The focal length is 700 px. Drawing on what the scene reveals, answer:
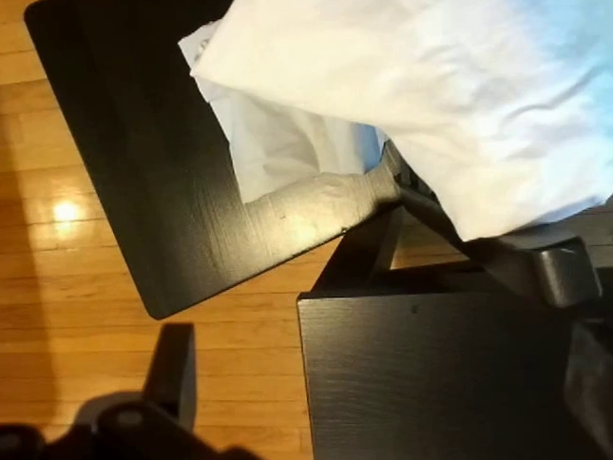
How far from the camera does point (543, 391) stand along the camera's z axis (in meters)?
0.692

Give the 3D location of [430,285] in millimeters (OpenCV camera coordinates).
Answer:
(123, 56, 710)

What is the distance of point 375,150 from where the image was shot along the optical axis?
0.928 m

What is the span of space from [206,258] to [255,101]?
24.8cm

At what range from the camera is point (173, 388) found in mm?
125

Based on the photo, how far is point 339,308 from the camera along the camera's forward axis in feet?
2.333

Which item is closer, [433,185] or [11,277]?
[433,185]

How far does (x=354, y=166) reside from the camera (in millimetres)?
904

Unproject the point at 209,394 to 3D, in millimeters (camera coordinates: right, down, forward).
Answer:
(-231, 392, 1627)

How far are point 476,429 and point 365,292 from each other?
179mm

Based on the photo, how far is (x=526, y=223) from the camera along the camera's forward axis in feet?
1.343

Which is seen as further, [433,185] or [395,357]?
[395,357]

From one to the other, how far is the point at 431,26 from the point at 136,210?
0.720 m

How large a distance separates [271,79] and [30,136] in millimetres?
1269

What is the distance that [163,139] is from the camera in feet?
3.268

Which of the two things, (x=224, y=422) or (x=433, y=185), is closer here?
(x=433, y=185)

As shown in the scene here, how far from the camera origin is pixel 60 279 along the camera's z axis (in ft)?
5.297

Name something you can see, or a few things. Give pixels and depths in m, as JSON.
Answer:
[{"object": "white cloth", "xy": [450, 56], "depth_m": 0.390}, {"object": "chair seat", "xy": [202, 238], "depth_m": 1.017}]
